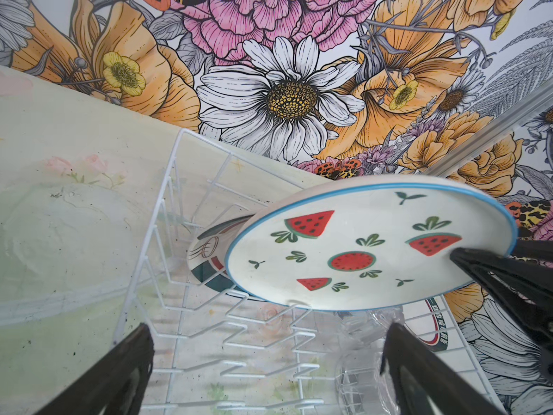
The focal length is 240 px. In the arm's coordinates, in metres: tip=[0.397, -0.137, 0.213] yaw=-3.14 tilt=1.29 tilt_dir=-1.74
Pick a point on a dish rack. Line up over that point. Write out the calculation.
Dish rack: pixel (263, 350)
Where the gripper would land: (153, 404)
Offset right in the image ~ 0.115 m
Offset up in the image ~ 0.056 m
Image right, in the arm's axes = (cos(yaw), sin(yaw)) = (cos(-3.14), sin(-3.14)) = (-1.000, -0.002)
Image up, in the arm's axes = (-sin(yaw), cos(yaw)) = (0.002, -1.000)
Move = offset right * image right + offset up * image up = 0.115 * (-1.000, -0.002) + 0.056 * (0.002, -1.000) = (-0.115, -0.056) m
Target = tip + move = (0.397, -0.137) + (-0.115, -0.056) = (0.282, -0.193) m
Length of the move = sqrt((-0.115)**2 + (-0.056)**2) = 0.128 m
Lined up already (within 0.02 m)? 0.128 >= 0.02, so no
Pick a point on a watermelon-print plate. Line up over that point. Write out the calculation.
Watermelon-print plate: pixel (350, 245)
Where the gripper would land: (153, 404)
Offset right in the image ~ 0.079 m
Offset up in the image ~ 0.076 m
Image right, in the arm's axes = (cos(yaw), sin(yaw)) = (cos(-3.14), sin(-3.14)) = (-1.000, -0.002)
Image up, in the arm's axes = (-sin(yaw), cos(yaw)) = (0.002, -1.000)
Move = offset right * image right + offset up * image up = 0.079 * (-1.000, -0.002) + 0.076 * (0.002, -1.000) = (-0.079, -0.076) m
Target = tip + move = (0.397, -0.137) + (-0.079, -0.076) = (0.318, -0.213) m
Length of the move = sqrt((-0.079)**2 + (-0.076)**2) = 0.110 m
Lined up already (within 0.02 m)? 0.110 >= 0.02, so no
